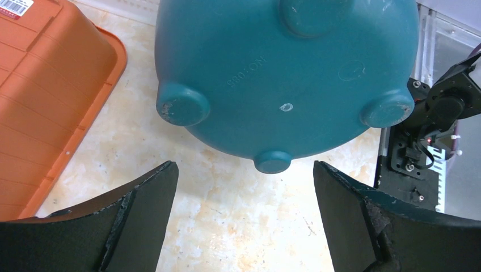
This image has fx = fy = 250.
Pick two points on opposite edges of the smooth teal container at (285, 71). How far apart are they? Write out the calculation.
Real size ≈ 16.5 cm
Edges: (159, 86), (406, 86)
Apparent size = 406 - 159 = 247 px
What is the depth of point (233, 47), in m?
0.14
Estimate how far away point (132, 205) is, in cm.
8.9
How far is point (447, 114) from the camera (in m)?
0.35
